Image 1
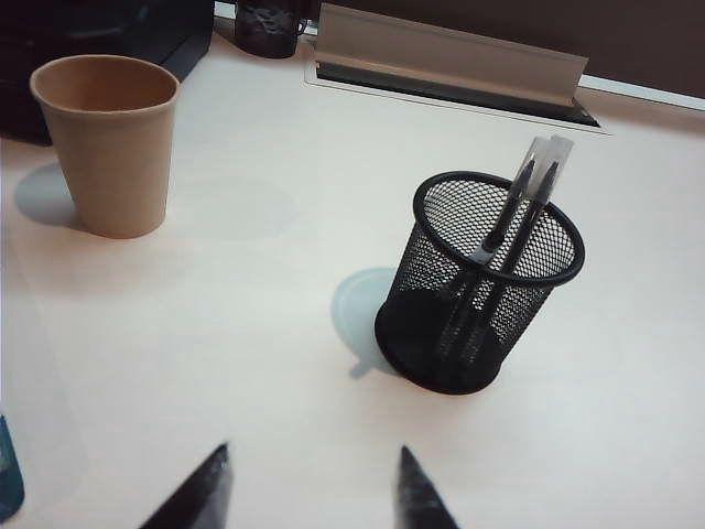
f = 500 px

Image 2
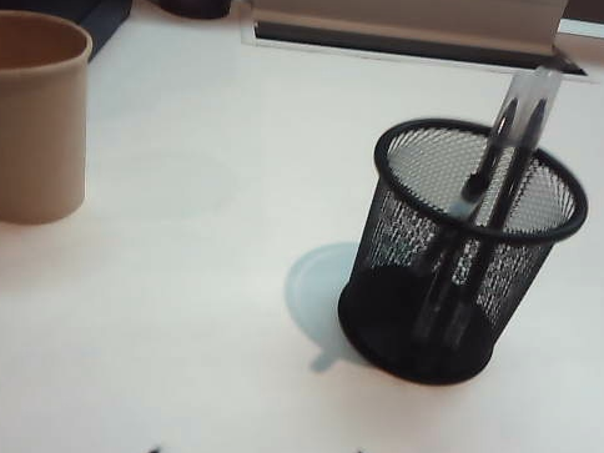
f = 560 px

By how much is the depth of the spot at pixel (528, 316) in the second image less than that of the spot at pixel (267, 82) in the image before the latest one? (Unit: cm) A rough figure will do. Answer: 23 cm.
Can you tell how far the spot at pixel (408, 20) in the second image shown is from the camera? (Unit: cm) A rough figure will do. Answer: 67 cm.
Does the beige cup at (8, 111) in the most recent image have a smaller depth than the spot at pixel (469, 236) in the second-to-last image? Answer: Yes.
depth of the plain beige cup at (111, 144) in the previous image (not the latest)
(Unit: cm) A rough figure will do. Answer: 27 cm.
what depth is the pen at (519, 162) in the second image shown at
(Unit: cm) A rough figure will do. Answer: 26 cm.
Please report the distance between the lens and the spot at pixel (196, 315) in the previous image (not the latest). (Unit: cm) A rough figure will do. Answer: 29 cm.
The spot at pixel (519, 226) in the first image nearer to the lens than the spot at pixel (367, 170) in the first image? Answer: Yes.
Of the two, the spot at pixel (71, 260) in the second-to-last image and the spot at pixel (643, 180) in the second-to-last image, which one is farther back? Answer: The spot at pixel (643, 180) in the second-to-last image.
